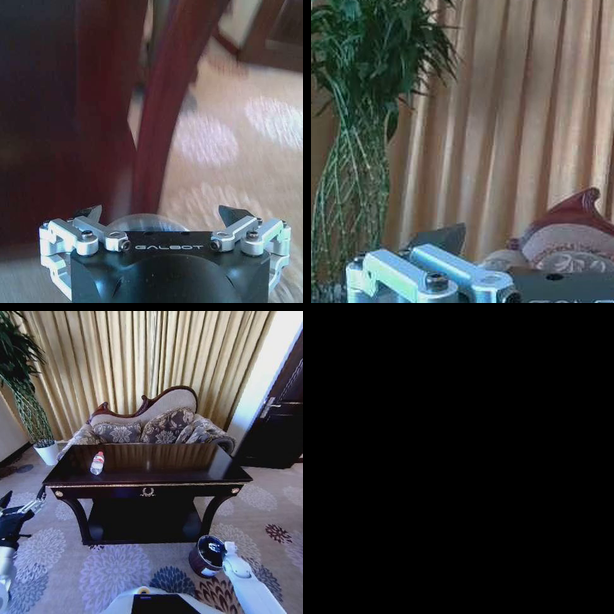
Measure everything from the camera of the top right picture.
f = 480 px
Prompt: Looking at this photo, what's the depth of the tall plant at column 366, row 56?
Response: 206cm.

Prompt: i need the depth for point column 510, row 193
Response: 270cm.

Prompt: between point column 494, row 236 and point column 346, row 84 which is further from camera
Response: Point column 494, row 236.

